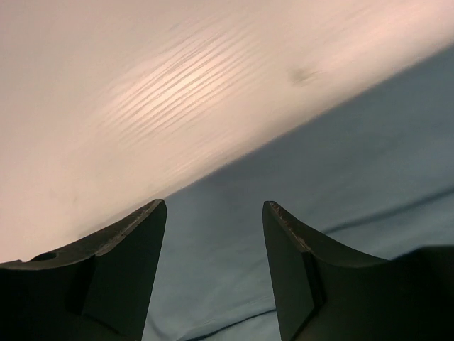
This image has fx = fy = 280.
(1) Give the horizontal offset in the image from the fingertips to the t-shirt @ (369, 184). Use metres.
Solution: right: 0.104
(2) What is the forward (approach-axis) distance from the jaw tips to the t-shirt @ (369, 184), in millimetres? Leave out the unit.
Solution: 32
